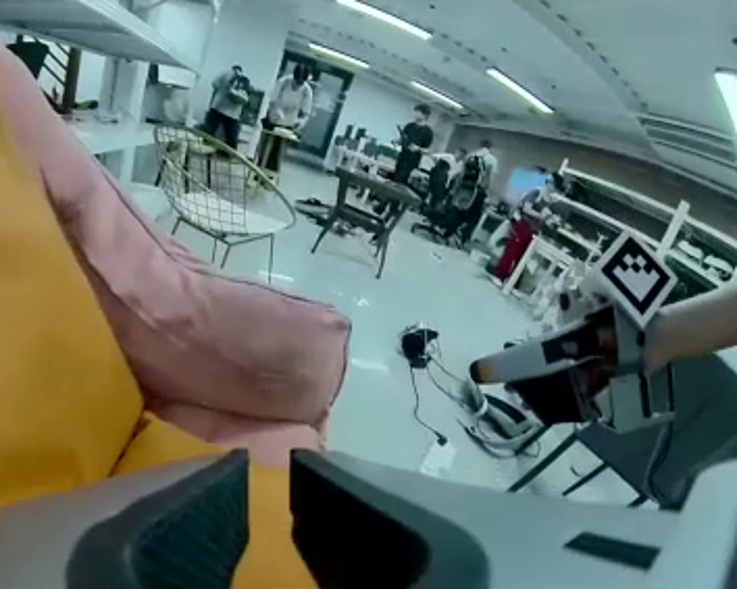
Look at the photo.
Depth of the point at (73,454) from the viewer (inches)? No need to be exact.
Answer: About 6 inches
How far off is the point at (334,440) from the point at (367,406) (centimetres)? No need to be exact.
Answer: About 23 centimetres
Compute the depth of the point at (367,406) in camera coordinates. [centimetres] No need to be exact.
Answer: About 113 centimetres
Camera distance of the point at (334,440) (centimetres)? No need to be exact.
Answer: About 93 centimetres
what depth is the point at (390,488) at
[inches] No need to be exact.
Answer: About 3 inches
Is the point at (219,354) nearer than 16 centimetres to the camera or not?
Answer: Nope
